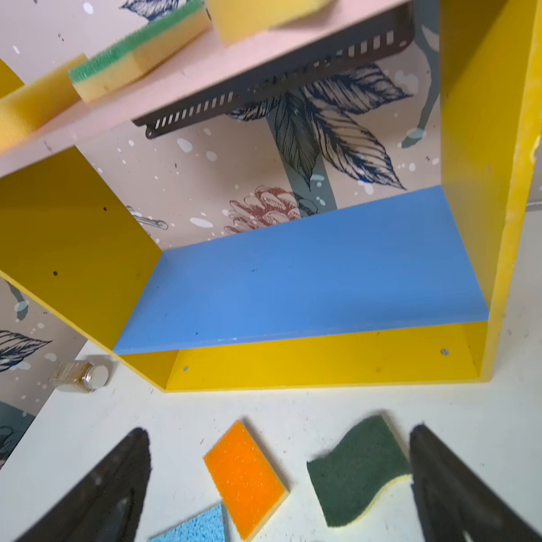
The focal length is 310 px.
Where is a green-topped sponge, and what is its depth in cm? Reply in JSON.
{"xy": [366, 461], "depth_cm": 35.2}
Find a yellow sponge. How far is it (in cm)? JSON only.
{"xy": [16, 115], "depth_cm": 24.8}
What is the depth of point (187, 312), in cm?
45.0
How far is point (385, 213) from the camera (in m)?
0.425
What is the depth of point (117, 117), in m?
0.196
